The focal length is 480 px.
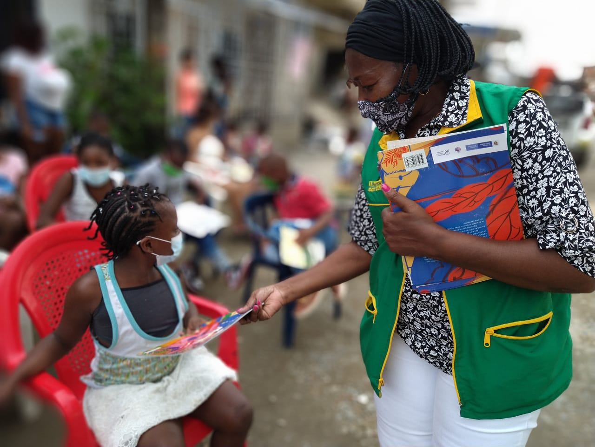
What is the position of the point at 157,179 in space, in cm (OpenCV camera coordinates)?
(-120, -38, 408)

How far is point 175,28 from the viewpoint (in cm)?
833

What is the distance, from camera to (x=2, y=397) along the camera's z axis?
1370mm

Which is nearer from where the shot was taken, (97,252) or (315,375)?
(97,252)

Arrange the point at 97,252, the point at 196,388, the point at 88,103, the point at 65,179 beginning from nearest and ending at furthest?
1. the point at 196,388
2. the point at 97,252
3. the point at 65,179
4. the point at 88,103

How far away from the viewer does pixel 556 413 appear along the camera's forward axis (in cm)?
267

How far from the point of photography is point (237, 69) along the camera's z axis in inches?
424

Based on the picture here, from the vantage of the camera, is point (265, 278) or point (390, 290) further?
point (265, 278)

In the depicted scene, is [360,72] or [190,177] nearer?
[360,72]

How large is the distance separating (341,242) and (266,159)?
230 cm

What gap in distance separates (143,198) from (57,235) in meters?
0.56

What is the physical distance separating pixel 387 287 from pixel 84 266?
54.5 inches

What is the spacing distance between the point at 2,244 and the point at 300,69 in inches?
400

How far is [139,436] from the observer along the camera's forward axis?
5.16 feet

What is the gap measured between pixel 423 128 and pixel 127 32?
7741 millimetres

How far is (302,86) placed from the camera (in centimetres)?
1319

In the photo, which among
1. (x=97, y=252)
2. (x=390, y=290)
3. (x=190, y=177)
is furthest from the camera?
(x=190, y=177)

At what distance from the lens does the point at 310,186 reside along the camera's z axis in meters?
3.95

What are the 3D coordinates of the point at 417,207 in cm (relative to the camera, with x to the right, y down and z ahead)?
(30, -4, 118)

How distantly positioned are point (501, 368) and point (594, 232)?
41 centimetres

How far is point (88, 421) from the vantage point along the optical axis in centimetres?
171

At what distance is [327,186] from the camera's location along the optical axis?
879 cm

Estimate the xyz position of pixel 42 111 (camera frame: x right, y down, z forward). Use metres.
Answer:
(-2.84, -1.24, 5.32)
